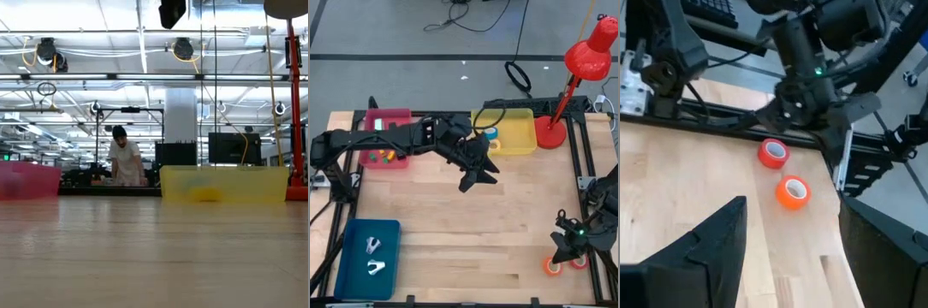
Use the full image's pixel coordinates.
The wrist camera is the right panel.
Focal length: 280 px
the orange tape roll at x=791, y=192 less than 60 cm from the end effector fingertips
Yep.
